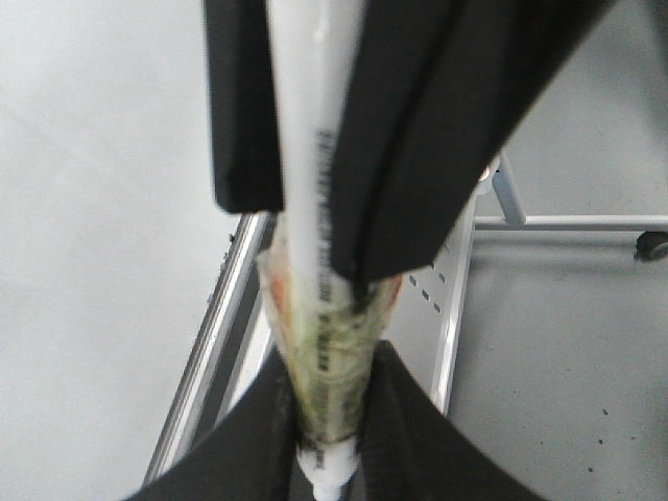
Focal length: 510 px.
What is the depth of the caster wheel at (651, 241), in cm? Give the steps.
Actual size: about 5.4 cm
Endpoints: (651, 232), (651, 260)
Apparent size = 260 - 232 = 28 px
Depth = focal length * actual size / apparent size = 510 * 5.4 / 28 = 98.4 cm
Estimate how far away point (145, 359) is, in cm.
24.7
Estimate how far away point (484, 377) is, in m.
1.013
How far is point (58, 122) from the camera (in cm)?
21.1
